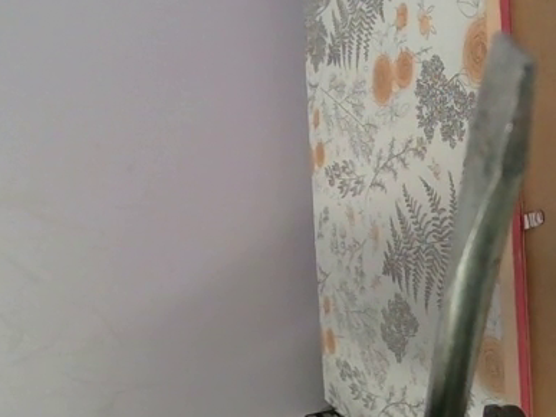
<question>how far is the spot at pixel <482, 272> from the spot at pixel <224, 210> in real life
Reply in plain English.</question>
<answer>About 0.654 m apart.</answer>
<question>For this image, is the camera closer to the spot at pixel <407, 210> or not, when compared with the spot at pixel <217, 332>? (Y/N)</question>
<answer>Y</answer>
<question>Check if the spot at pixel <224, 210> is closer to camera than the spot at pixel <371, 249>. (Y/N)</question>
<answer>N</answer>
<question>ok so the spot at pixel <88, 65> and the spot at pixel <482, 272>, which one is further away from the camera in this shot
Reply in plain English.</question>
<answer>The spot at pixel <88, 65>.</answer>
<question>I'd like the distance from the camera to the spot at pixel <237, 10>. Reply in plain English.</question>
<answer>Roughly 0.736 m from the viewpoint.</answer>
<question>Could you tell me how far apart the spot at pixel <371, 249> and the spot at pixel <88, 65> really are? Reply in plain English.</question>
<answer>Close to 0.368 m.</answer>
<question>What is the direct line distance between the spot at pixel <407, 210> and the spot at pixel <217, 332>? Reply in plain English.</question>
<answer>About 0.335 m.</answer>
